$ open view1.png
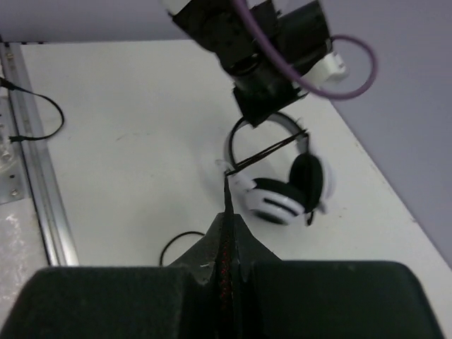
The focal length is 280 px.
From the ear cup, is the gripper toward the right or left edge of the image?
left
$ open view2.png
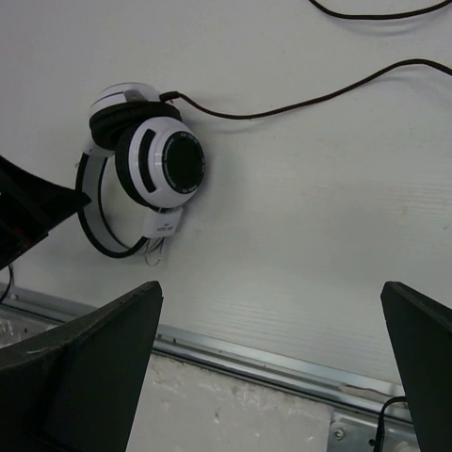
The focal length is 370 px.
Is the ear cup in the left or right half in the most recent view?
left
